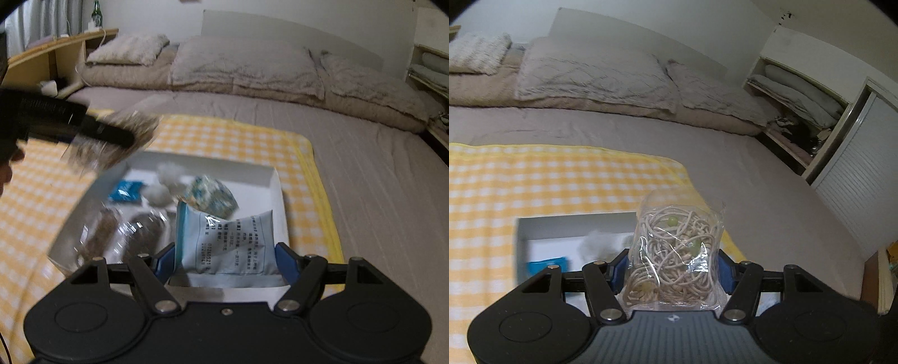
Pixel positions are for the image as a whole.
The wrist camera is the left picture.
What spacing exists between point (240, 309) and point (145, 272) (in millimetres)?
42

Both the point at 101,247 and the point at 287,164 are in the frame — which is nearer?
the point at 101,247

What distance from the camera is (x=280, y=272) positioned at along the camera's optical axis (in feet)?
0.381

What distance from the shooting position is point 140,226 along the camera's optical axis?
300 mm

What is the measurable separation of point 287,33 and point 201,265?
1.294 m

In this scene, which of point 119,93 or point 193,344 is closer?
point 193,344

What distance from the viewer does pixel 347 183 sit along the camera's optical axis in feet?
1.502

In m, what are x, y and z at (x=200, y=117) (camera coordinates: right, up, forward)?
(-0.090, 0.241, 0.614)

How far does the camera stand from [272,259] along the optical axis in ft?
0.415

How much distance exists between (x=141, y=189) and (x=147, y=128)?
9.31 inches

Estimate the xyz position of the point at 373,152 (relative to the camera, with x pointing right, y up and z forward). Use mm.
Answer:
(503, 148, 594)

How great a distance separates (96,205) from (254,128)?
46.2cm

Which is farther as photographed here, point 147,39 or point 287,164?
point 147,39

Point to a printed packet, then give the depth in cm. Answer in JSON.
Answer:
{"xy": [227, 244], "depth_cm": 12.6}

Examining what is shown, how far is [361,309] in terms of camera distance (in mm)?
47

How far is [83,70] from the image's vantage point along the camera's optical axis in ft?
2.463

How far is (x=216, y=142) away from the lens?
20.36 inches

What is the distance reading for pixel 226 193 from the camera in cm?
34.5
